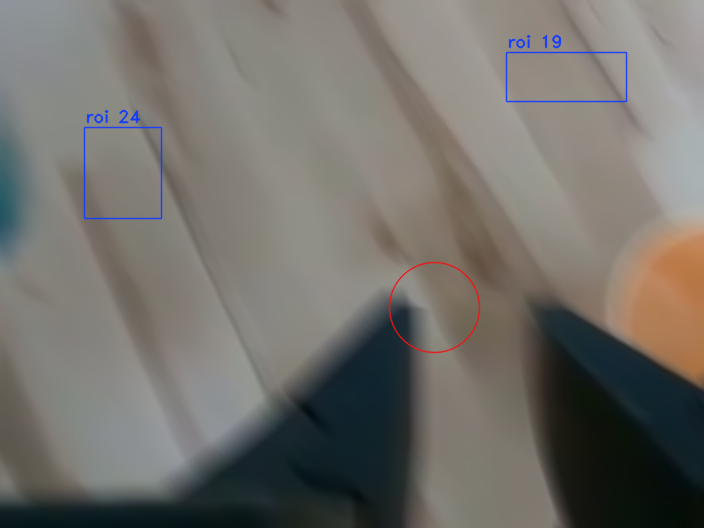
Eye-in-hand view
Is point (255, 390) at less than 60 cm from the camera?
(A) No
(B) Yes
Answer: B
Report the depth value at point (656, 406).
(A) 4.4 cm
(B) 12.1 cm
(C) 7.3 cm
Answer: C
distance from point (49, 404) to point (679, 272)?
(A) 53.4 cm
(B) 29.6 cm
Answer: B
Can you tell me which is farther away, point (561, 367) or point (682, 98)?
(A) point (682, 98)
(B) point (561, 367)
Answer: A
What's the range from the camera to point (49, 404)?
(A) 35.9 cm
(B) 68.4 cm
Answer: A
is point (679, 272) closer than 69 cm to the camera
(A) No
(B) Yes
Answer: B
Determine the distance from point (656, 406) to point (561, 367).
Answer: 1.9 cm.
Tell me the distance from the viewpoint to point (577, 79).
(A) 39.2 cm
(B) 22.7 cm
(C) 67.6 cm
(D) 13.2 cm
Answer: A
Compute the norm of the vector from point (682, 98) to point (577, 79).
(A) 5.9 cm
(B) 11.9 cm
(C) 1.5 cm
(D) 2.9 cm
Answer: A
